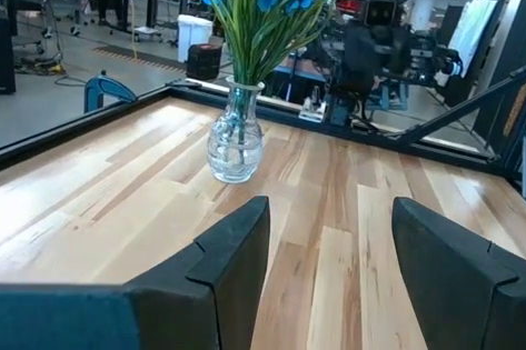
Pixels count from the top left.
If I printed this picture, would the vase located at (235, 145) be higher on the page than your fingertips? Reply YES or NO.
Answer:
YES.
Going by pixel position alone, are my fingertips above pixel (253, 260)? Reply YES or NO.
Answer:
YES.
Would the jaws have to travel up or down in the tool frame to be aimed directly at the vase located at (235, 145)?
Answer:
Down.
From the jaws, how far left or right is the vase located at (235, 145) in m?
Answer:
Left: 0.10 metres.
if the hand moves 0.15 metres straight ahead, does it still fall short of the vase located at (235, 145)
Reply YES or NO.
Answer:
YES.
